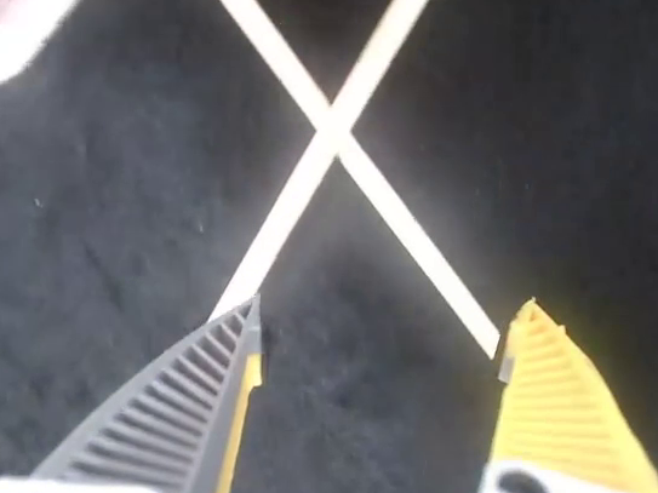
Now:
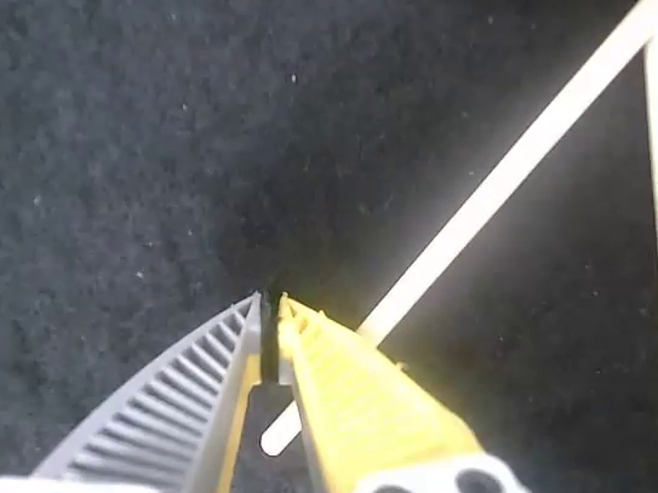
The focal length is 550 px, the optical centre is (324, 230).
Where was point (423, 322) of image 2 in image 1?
hidden
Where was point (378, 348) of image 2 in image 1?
hidden
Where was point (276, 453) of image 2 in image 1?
hidden
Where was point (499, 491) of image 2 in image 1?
on the gripper
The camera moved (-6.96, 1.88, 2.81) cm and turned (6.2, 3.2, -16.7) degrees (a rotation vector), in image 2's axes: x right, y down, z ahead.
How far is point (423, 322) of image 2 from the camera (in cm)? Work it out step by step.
Same point in image 1: hidden, so can't triangulate
Depth ≈ 12.2 cm
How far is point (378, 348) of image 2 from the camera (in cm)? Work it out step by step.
Same point in image 1: hidden, so can't triangulate
Depth ≈ 12.3 cm
